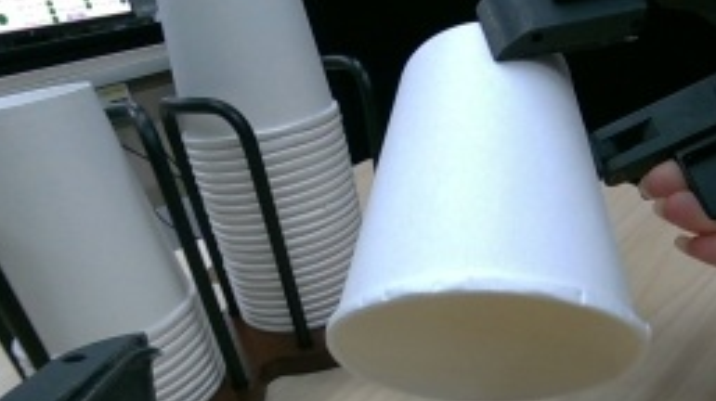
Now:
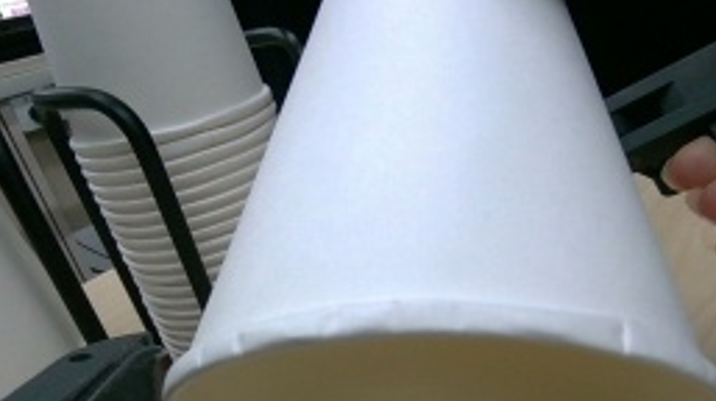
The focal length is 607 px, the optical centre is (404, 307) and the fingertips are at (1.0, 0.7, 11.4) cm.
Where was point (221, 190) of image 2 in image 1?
[298, 180]
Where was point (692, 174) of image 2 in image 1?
[659, 187]
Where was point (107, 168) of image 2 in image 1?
[213, 158]
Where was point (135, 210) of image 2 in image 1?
[232, 192]
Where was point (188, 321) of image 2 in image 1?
[264, 283]
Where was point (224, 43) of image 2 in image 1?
[307, 66]
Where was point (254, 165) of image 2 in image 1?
[324, 163]
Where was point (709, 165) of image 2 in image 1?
[671, 181]
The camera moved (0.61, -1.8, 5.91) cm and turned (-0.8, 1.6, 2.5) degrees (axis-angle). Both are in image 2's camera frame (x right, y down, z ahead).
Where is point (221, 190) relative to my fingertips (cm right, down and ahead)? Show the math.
In image 1: (298, 180)
Lens distortion: small
With the camera's turn undone = (298, 180) rotated by (0.8, -1.6, -2.5) degrees = (274, 176)
Parallax in x = 274 - 221 = 53 px
Pixels from centre = 274 - 404 = -130 px
Depth = (focal length × move right - pixels from centre × move ahead) / parallax = (607 × 0.61 - (-130) × 5.91) / 53 = (370.27 - (-768.3)) / 53 = 1138.57 / 53 = 21.5 cm
Right of the camera = (x - centre x) × depth / focal length = (221 - 404) × 21.5 / 607 = -6.5 cm
Down from the camera = (y - centre y) × depth / focal length = (190 - 307) × 21.5 / 607 = -4.1 cm
Offset = (right, down, depth) - fingertips = (-6.5, -4.1, 21.5) - (1.0, 0.7, 11.4) = (-7.5, -4.8, 10.1) cm
Between the fingers? no
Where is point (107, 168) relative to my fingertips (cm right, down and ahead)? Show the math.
In image 1: (213, 158)
Lens distortion: small
With the camera's turn undone = (213, 158) rotated by (0.8, -1.6, -2.5) degrees = (187, 157)
Parallax in x = 187 - 107 = 80 px
Pixels from centre = 187 - 404 = -217 px
Depth = (focal length × move right - pixels from centre × move ahead) / parallax = (607 × 0.61 - (-217) × 5.91) / 80 = (370.27 - (-1282.47)) / 80 = 1652.74 / 80 = 20.7 cm
Right of the camera = (x - centre x) × depth / focal length = (107 - 404) × 20.7 / 607 = -10.1 cm
Down from the camera = (y - centre y) × depth / focal length = (168 - 307) × 20.7 / 607 = -4.7 cm
Offset = (right, down, depth) - fingertips = (-10.1, -4.7, 20.7) - (1.0, 0.7, 11.4) = (-11.1, -5.4, 9.3) cm
Between the fingers? no
